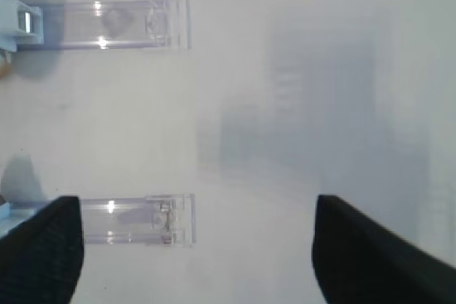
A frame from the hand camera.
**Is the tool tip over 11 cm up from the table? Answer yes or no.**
yes

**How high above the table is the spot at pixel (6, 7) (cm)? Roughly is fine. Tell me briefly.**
It's 4 cm up.

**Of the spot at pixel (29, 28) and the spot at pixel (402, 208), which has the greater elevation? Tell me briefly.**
It's the spot at pixel (29, 28).

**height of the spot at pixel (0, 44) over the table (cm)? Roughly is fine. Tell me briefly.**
It's 3 cm up.

